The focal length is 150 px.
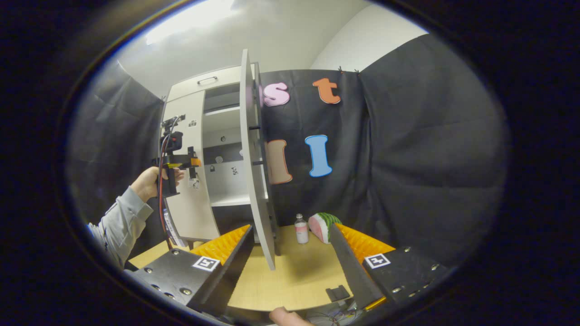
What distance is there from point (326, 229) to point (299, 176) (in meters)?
0.445

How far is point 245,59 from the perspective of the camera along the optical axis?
32.7cm

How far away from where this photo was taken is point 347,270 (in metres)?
0.081

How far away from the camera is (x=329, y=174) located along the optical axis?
3.286ft

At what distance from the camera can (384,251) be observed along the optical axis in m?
0.078

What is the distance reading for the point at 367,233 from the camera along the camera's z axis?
1.045 metres

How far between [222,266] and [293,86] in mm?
1186

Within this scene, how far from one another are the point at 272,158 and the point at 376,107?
87.5 centimetres

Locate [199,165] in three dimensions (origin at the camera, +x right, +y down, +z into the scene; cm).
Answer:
(-38.6, -0.3, 52.4)

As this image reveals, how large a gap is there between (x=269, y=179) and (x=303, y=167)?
0.444 m

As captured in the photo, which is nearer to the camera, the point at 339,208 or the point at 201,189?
the point at 201,189

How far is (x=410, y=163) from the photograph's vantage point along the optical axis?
657 mm

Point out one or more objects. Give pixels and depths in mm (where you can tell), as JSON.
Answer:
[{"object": "wooden tabletop", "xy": [299, 271], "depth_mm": 451}, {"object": "watermelon slice", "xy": [322, 225], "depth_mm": 701}, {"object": "small bottle", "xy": [301, 229], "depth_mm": 711}, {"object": "grey sleeve", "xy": [120, 222]}]

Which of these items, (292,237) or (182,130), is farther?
(292,237)

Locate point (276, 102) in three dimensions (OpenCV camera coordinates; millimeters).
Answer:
(-108, -525, 950)

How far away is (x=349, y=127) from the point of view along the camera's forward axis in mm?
964

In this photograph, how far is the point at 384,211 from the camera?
921 millimetres

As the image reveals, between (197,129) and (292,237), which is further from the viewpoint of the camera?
(292,237)
